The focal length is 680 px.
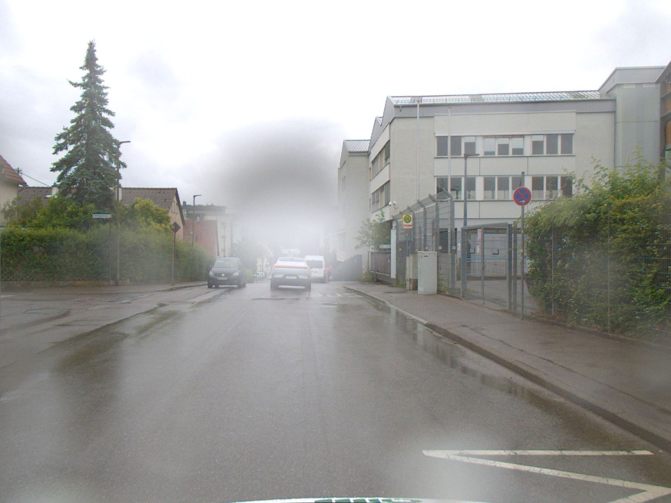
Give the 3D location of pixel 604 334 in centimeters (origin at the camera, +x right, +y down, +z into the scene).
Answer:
(465, 136, 1170)

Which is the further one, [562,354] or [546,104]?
[546,104]

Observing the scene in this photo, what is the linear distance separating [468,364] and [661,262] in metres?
3.39

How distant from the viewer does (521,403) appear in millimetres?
7226

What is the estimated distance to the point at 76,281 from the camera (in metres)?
28.6

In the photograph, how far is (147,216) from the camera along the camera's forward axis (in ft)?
153

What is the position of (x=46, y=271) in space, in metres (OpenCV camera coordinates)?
(-11.92, 0.79, 27.90)

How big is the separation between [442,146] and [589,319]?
4979 cm

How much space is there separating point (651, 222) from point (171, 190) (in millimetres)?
61151

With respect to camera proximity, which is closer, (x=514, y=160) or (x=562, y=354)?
(x=562, y=354)

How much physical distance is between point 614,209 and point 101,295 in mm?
20425

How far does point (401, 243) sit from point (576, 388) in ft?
88.9

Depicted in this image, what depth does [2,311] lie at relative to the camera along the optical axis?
14421 mm

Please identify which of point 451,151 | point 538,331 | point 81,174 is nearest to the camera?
point 538,331

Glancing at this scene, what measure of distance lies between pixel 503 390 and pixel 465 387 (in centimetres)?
44

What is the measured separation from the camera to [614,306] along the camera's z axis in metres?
11.3

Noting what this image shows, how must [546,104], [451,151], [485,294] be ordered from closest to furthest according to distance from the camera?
[485,294]
[546,104]
[451,151]

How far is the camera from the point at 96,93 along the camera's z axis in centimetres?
3209

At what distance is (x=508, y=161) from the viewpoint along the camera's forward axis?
179 ft

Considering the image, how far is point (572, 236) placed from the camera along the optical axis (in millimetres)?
13272

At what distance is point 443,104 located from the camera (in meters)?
55.0

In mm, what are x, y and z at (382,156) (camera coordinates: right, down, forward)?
(4590, -8829, 66196)

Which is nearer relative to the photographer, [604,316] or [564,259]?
[604,316]
